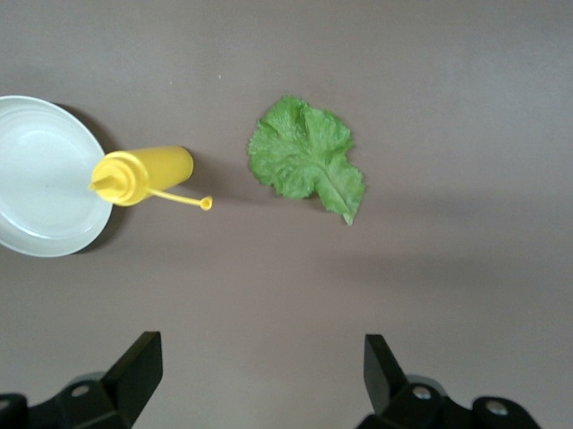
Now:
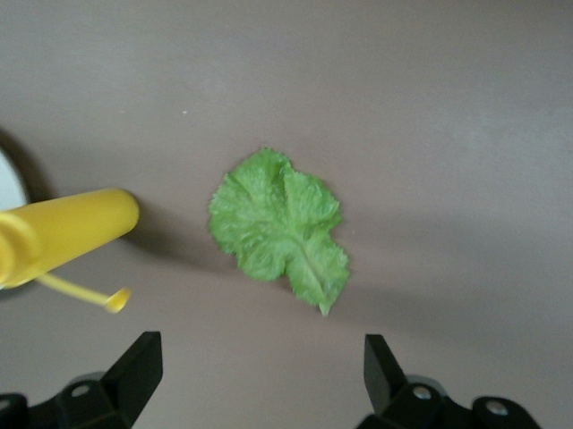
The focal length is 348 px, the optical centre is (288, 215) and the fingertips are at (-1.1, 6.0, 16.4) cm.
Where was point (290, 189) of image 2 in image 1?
[310, 123]
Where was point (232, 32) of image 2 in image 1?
[249, 7]
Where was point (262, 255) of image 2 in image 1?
[295, 179]
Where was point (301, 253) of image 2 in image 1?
[325, 175]
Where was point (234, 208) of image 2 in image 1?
[268, 147]
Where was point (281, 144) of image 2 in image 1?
[298, 91]
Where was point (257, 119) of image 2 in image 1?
[277, 73]
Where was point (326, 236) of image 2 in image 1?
[343, 158]
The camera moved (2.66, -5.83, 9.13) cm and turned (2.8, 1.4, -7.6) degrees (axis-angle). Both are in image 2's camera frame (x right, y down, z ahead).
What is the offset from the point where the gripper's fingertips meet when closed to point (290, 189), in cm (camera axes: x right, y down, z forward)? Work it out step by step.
Same point in image 1: (310, 123)
Lens distortion: small
Without the rotation = (310, 123) rotated by (-2.8, -1.4, 7.6) degrees = (312, 144)
Parallax in y = 144 - 189 = -45 px
Pixels from centre = 144 - 215 = -71 px
Depth = (focal length · move down - pixels from centre · move ahead) / parallax = (348 · (-5.83) - (-71) · 9.13) / (-45) = (-2028.84 - (-648.23)) / (-45) = -1380.61 / (-45) = 30.7 cm
Right of the camera = (x - centre x) · depth / focal length = (290 - 288) · 30.7 / 348 = 0.2 cm
Down from the camera = (y - centre y) · depth / focal length = (189 - 215) · 30.7 / 348 = -2.3 cm
From the fingertips = (right, down, depth) - fingertips = (0.2, -2.3, 30.7) - (-1.1, 6.0, 16.4) = (1.3, -8.3, 14.3) cm
Would closing now pinch that exact spot? no
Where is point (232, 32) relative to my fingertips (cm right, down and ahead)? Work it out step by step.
Same point in image 1: (249, 7)
Lens distortion: small
Without the rotation = (249, 7) rotated by (-2.8, -1.4, 7.6) degrees = (268, 25)
Parallax in x = 268 - 232 = 36 px
Pixels from centre = 268 - 288 = -20 px
Depth = (focal length · move right - pixels from centre · move ahead) / parallax = (348 · 2.66 - (-20) · 9.13) / 36 = (925.68 - (-182.6)) / 36 = 1108.28 / 36 = 30.8 cm
Right of the camera ≈ -5.0 cm
Down from the camera ≈ -16.4 cm
From the fingertips = (right, down, depth) - fingertips = (-5.0, -16.4, 30.8) - (-1.1, 6.0, 16.4) = (-3.9, -22.4, 14.4) cm
Would closing now pinch that exact spot? no
